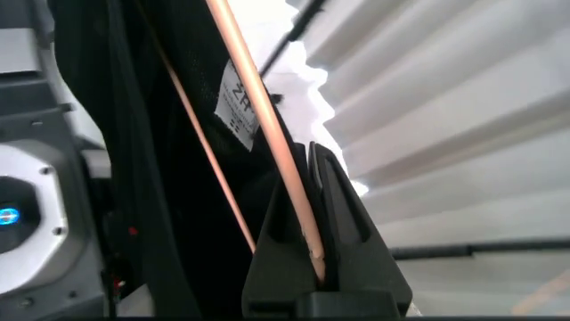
what is distance between the spot at pixel x=333, y=22 and the spot at pixel x=313, y=39
(in cm)
Answer:
Around 14.5 cm
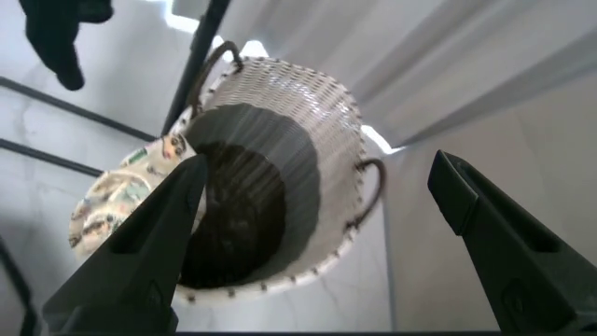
what is distance between the spot at pixel x=84, y=231 and the spot at pixel x=219, y=297
(in cm)
Answer:
Around 18.5 cm
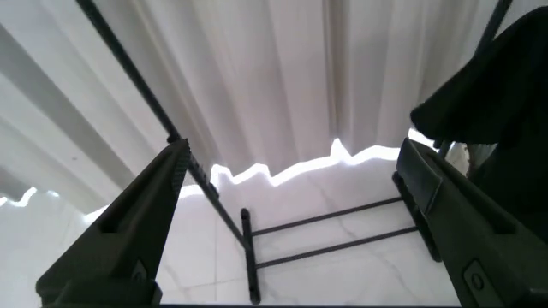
what is distance between the spot at pixel x=61, y=140 and the spot at pixel x=350, y=135
(in cm)
Answer:
Around 122.2 cm
